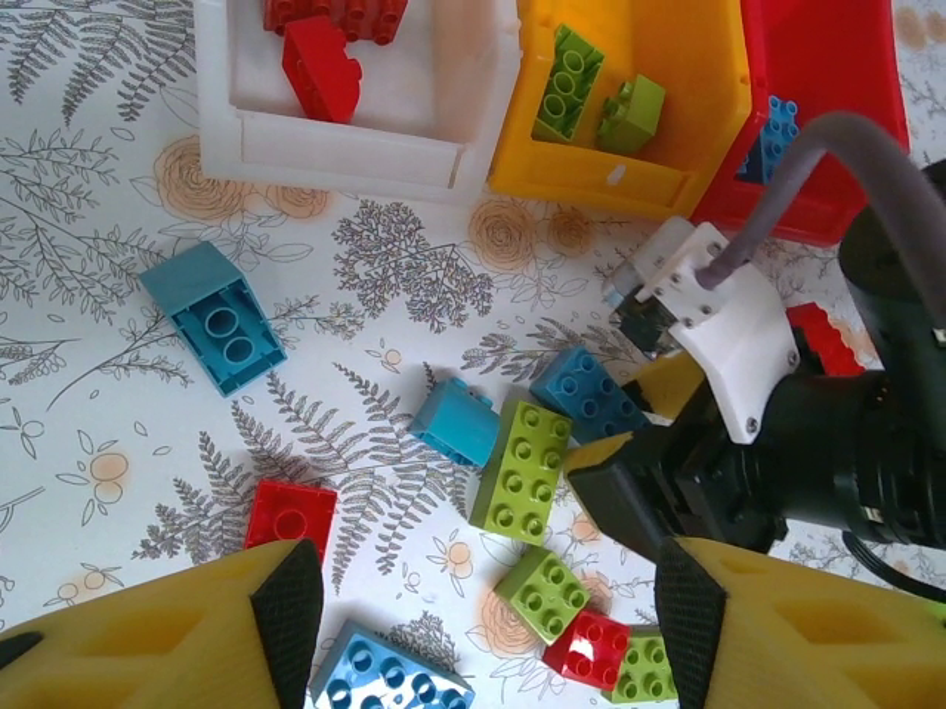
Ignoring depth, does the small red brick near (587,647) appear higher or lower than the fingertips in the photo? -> Lower.
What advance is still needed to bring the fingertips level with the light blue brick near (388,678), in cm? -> Approximately 8.6 centimeters.
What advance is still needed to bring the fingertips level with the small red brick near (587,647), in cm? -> Approximately 11.8 centimeters.
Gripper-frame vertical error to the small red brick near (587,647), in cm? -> 17.6 centimeters down.
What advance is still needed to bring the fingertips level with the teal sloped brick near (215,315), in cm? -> Approximately 14.1 centimeters.
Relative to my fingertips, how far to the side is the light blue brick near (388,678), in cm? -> 4.0 centimeters to the left.
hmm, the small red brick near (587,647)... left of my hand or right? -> Right.
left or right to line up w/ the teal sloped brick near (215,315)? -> Left.
